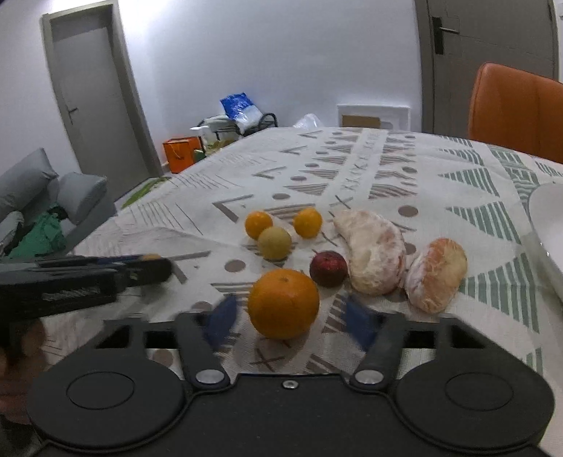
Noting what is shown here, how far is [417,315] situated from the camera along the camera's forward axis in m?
0.147

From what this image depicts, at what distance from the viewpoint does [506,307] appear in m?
0.128

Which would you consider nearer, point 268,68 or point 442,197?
point 442,197

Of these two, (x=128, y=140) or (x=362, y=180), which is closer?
(x=362, y=180)

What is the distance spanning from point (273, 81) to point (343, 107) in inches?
21.10

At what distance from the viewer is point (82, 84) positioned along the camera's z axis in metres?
1.692

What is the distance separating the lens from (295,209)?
0.255m

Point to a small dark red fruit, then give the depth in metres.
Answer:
[328, 268], 0.176 metres

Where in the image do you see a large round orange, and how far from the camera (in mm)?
(283,303), 136 mm

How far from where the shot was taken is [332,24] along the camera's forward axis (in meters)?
1.268

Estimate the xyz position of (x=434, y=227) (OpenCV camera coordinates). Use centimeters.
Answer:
(13.0, -0.2, 20.4)

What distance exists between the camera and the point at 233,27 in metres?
1.544

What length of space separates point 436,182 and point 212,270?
24.7 cm

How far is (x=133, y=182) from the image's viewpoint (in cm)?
246.7

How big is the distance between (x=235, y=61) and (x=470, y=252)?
2050mm

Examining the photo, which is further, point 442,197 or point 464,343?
point 442,197

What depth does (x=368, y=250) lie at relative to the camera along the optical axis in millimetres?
185

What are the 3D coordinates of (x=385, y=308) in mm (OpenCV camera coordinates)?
(66, 51, 157)

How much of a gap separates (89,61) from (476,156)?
285.5 cm
